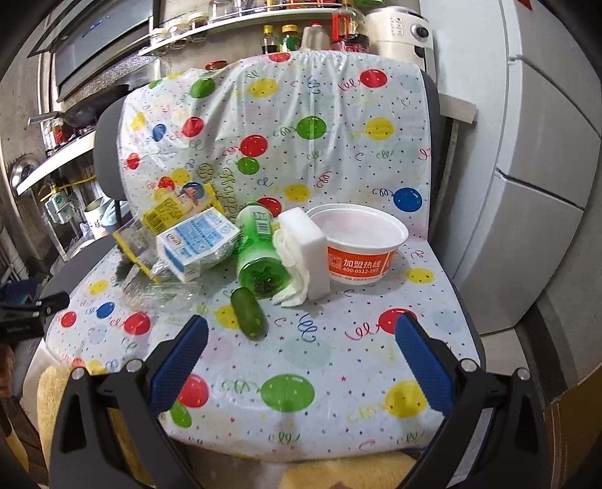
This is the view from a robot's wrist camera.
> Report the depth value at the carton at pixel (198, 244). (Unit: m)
Approximately 0.289 metres.
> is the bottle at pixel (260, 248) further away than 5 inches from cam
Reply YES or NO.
YES.
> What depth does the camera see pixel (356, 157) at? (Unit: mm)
Approximately 373 millimetres.
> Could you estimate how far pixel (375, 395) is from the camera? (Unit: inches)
Approximately 7.5 inches.
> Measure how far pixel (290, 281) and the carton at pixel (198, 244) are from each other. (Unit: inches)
Approximately 5.2 inches.
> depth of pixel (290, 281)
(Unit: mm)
Approximately 291 millimetres.
